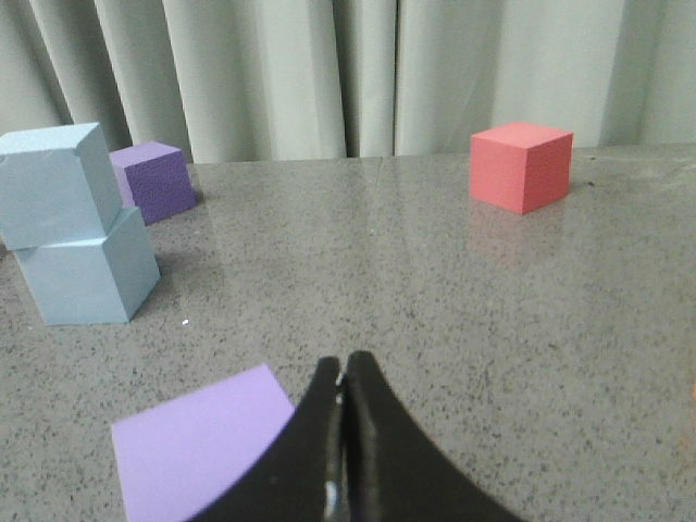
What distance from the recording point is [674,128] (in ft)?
1.98

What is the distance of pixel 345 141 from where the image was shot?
0.65 m

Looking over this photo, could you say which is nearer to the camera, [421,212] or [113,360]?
[113,360]

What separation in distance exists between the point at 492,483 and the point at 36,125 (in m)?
0.69

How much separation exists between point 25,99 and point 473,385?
655mm

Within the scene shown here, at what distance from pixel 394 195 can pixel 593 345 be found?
10.32 inches

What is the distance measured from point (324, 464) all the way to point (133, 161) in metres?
0.48

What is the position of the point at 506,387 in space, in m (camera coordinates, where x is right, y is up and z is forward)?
(0.084, -0.072, 0.279)

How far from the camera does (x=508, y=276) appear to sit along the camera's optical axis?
1.228 ft

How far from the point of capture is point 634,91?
23.16 inches

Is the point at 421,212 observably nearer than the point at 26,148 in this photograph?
No

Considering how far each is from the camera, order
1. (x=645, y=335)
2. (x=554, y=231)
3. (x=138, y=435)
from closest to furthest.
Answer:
(x=138, y=435) < (x=645, y=335) < (x=554, y=231)

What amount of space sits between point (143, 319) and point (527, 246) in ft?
0.94

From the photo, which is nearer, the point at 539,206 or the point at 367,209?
the point at 539,206

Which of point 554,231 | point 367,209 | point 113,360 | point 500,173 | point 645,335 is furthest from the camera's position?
point 367,209

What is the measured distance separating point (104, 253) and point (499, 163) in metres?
0.32

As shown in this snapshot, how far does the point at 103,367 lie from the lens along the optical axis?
326mm

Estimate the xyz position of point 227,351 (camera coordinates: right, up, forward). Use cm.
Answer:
(-7.1, -6.3, 32.7)

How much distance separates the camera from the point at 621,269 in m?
0.37

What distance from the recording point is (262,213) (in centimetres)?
51.2

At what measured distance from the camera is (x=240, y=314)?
1.186ft

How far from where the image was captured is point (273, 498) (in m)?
0.07

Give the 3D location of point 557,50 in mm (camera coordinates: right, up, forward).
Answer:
(225, 209, 572)
